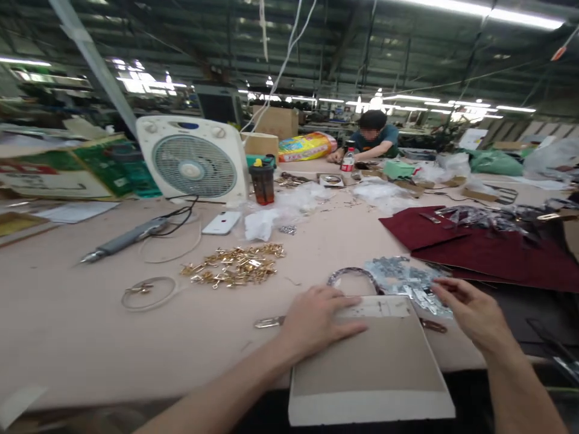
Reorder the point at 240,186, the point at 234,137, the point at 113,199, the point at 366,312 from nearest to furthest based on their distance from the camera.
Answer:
the point at 366,312 < the point at 234,137 < the point at 240,186 < the point at 113,199

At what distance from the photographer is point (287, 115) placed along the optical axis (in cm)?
188.0

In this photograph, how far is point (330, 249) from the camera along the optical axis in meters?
0.526

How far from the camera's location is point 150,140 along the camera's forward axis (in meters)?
0.665

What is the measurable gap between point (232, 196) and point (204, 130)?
0.280 metres

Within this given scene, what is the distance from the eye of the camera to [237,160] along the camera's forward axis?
65.6cm

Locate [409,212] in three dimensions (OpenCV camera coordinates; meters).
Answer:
(0.465, -0.025, 0.661)

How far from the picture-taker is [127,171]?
82.2 centimetres

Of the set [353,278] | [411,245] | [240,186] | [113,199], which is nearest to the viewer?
[353,278]

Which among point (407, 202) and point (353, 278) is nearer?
point (353, 278)

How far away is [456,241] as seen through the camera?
47.3 cm

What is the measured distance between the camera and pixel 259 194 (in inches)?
29.30

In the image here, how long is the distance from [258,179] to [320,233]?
1.124ft

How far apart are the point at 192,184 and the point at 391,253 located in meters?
0.743

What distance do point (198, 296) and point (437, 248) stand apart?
61.7 cm

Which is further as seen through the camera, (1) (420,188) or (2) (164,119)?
(1) (420,188)

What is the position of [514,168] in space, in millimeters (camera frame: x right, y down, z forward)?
(1836, -531, 1244)

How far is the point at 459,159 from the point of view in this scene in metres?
1.162

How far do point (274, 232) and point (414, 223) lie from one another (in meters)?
0.479

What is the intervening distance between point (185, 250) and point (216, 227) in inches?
4.86

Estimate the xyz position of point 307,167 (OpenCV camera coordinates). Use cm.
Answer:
(13.1, -46.3, 132.1)

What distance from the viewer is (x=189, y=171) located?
67.6 cm
